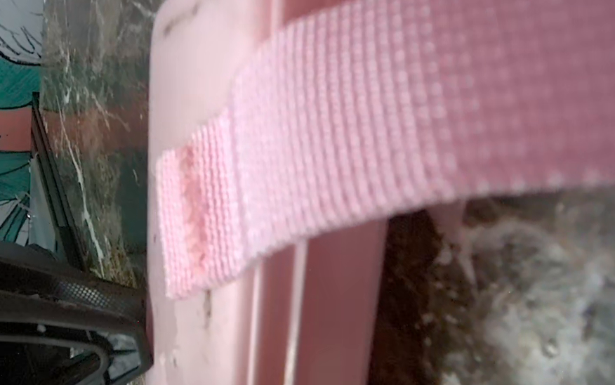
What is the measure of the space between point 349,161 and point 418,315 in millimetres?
47

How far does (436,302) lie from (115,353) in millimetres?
97

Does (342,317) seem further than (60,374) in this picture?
No

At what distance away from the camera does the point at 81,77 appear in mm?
326

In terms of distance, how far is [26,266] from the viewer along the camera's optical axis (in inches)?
6.29

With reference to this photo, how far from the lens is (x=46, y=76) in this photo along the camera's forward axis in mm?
432

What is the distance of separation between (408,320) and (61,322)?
101 mm

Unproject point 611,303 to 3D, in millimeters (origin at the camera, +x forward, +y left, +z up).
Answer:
(75, -42, -15)

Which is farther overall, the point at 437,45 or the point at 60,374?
the point at 60,374

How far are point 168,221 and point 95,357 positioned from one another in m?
0.072

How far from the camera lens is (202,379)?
9.3 cm

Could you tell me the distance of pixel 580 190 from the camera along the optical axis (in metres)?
0.079

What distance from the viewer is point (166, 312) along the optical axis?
123mm

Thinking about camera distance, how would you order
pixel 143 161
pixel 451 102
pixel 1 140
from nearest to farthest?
pixel 451 102 → pixel 143 161 → pixel 1 140

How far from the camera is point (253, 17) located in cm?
7.5

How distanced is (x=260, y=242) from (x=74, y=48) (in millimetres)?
327

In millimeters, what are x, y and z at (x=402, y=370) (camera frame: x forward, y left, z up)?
(104, -20, -36)

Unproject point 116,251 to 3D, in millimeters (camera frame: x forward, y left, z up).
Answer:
(272, 117, -34)

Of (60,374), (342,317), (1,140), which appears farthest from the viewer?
(1,140)

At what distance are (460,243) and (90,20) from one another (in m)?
0.289

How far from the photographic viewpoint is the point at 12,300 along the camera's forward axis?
132 mm

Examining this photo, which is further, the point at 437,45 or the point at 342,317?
the point at 342,317

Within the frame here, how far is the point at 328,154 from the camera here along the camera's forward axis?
0.067 meters
